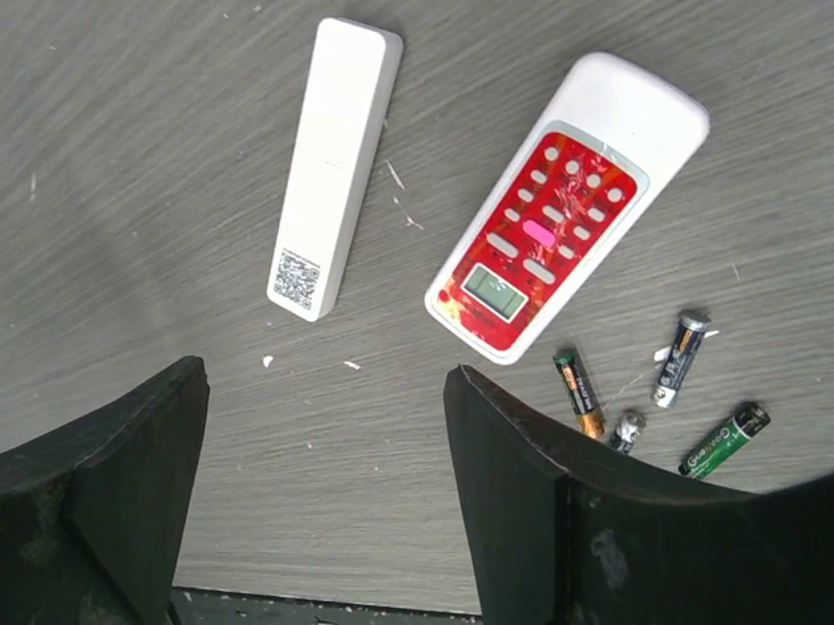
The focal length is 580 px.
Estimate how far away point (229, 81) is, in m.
0.316
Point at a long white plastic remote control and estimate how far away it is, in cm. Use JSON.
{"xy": [620, 130], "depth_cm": 21.2}
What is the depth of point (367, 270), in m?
0.311
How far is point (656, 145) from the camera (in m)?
0.207
